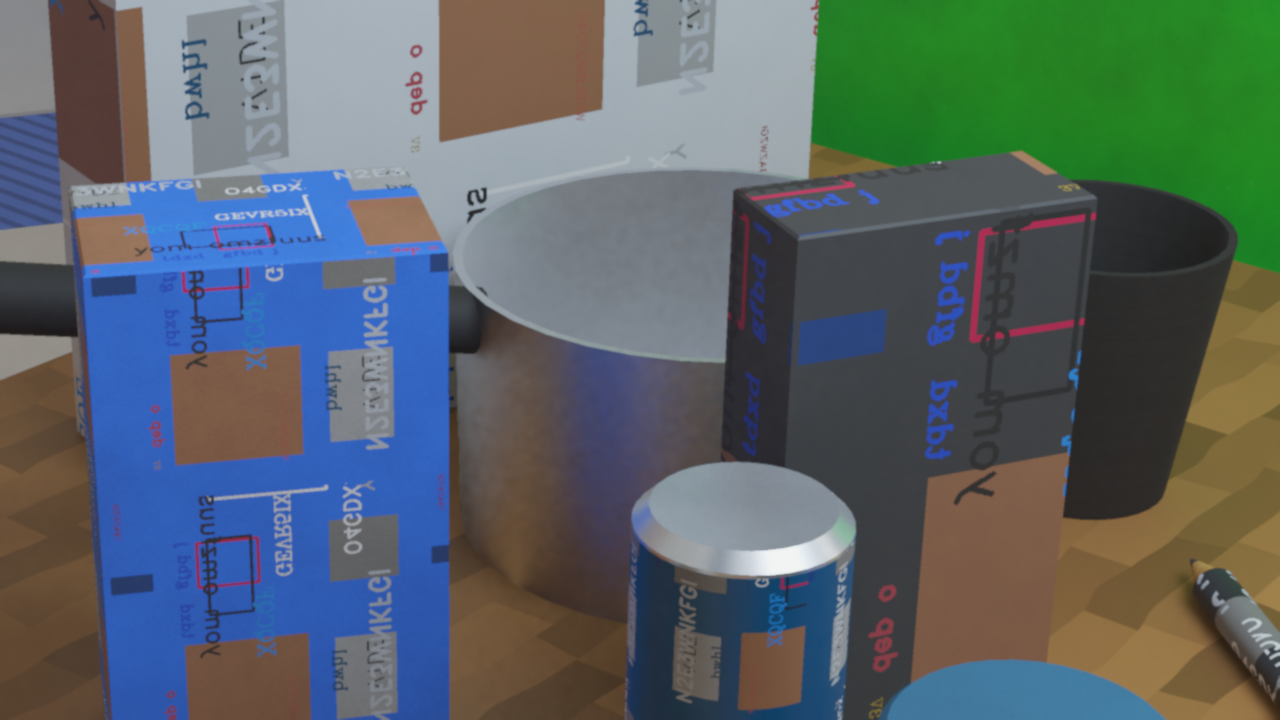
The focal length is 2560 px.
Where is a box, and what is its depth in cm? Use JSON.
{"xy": [266, 445], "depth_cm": 66.7}
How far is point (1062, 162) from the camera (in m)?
1.214
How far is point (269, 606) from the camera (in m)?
0.687
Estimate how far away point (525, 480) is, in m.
0.815
